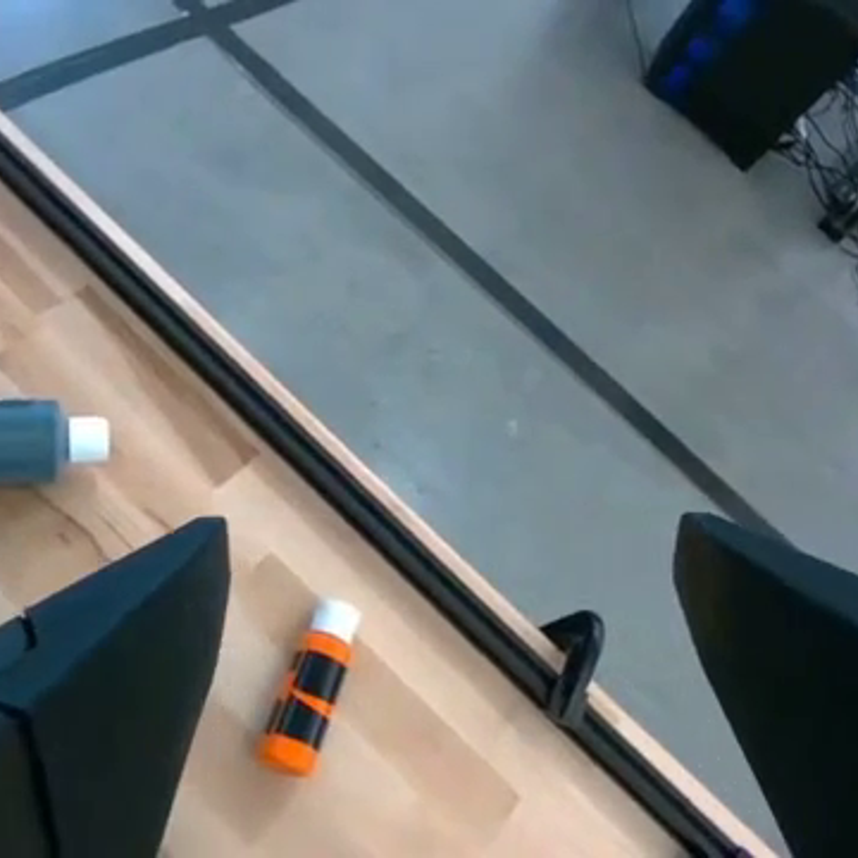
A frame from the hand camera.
From the current fingertip position, the orange bottle at pixel 315,678 is reached by moving 0.060m to the left, 0.241m down and 0.272m forward.
